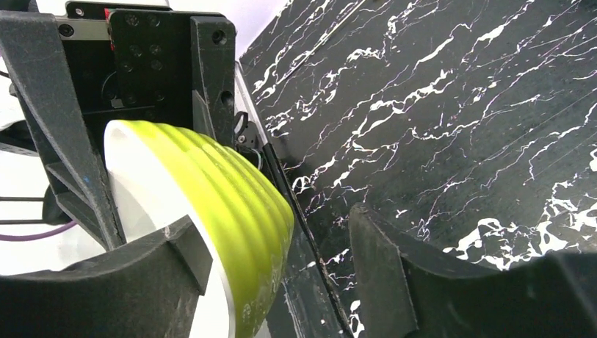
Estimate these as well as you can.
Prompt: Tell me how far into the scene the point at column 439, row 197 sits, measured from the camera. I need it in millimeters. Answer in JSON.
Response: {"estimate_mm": 374}

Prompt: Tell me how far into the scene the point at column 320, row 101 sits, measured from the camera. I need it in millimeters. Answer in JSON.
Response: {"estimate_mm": 534}

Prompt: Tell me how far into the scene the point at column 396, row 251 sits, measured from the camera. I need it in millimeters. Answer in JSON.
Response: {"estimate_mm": 86}

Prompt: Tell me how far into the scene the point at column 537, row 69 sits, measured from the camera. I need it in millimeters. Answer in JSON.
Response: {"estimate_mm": 343}

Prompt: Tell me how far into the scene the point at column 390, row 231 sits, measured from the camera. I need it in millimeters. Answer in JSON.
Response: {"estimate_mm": 105}

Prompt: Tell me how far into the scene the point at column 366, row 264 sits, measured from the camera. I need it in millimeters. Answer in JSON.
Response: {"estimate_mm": 121}

